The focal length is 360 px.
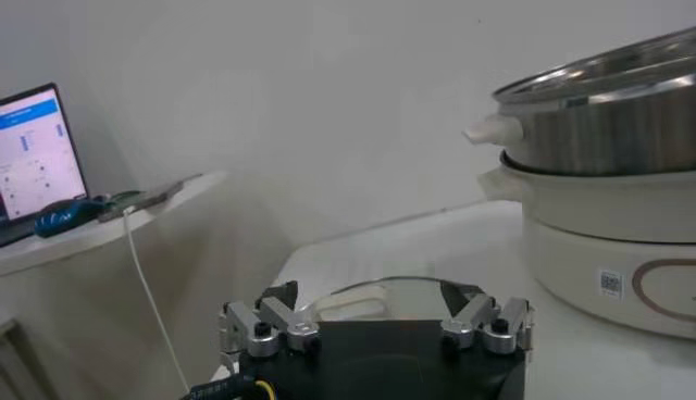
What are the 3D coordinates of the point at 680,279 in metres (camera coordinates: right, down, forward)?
(0.239, 0.056, 0.258)

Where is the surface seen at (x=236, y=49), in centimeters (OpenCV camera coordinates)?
(-21.9, -29.3, 67.7)

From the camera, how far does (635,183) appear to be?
0.249 meters

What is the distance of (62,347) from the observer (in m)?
0.977

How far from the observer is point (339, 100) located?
0.681 m

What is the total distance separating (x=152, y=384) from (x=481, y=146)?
104.3 cm

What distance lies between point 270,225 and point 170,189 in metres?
0.316

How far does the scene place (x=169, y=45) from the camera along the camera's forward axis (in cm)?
69.0

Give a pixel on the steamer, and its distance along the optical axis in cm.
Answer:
[609, 120], 24.9 cm

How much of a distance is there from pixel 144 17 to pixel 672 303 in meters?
0.878

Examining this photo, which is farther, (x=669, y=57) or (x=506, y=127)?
(x=669, y=57)

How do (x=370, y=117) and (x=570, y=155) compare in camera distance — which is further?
(x=370, y=117)

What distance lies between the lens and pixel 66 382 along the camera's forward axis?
101.5 centimetres

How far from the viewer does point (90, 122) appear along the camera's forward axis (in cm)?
75.8

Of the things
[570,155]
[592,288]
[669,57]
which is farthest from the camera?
[669,57]

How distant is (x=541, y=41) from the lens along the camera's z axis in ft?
2.001

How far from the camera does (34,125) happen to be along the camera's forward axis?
68.7cm

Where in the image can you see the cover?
(390, 294)

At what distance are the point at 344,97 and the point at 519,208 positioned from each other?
376 millimetres
